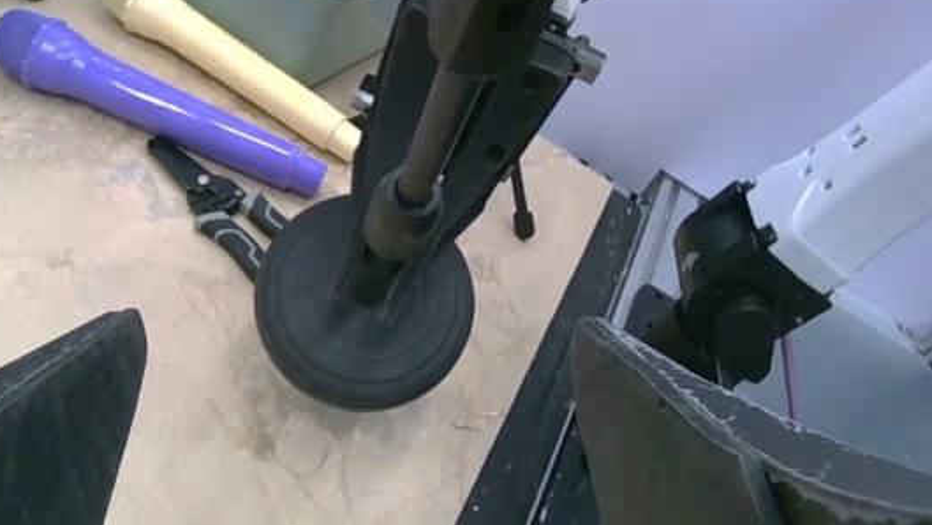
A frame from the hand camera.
**Question:** What is the Euclidean distance from the gripper fingertips to the purple microphone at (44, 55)?
**Answer:** 418 millimetres

